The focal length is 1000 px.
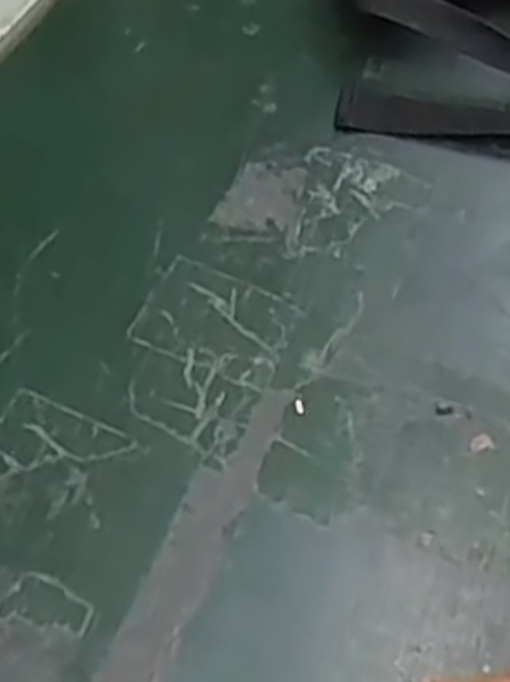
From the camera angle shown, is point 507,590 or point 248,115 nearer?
point 507,590

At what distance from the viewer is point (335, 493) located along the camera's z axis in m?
0.379

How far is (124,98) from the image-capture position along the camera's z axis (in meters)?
0.495

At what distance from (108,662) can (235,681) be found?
0.042 metres

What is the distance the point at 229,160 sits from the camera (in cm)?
47.1

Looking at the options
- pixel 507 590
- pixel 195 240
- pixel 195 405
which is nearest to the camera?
pixel 507 590

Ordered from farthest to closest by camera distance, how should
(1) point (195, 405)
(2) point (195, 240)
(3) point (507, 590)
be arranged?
(2) point (195, 240)
(1) point (195, 405)
(3) point (507, 590)

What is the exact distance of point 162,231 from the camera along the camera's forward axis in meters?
0.447

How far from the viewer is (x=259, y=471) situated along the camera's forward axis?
1.268 ft

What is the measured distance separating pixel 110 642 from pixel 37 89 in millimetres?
267

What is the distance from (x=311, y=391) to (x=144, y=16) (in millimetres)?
240

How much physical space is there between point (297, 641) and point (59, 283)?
0.580 ft

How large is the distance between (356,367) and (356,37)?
20.2 centimetres

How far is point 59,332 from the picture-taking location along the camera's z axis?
1.381ft

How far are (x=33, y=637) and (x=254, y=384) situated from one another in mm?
117

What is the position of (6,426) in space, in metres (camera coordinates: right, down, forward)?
(-0.093, 0.030, 0.399)

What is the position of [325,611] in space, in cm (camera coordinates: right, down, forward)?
(2.5, 9.1, 35.9)

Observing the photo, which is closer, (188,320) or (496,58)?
(188,320)

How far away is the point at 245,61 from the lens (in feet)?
1.656

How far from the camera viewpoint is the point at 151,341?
0.418 meters

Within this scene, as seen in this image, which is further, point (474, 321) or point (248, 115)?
point (248, 115)

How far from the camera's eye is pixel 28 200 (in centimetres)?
46.0

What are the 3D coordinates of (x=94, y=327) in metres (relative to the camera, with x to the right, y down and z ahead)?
(-0.065, -0.007, 0.423)
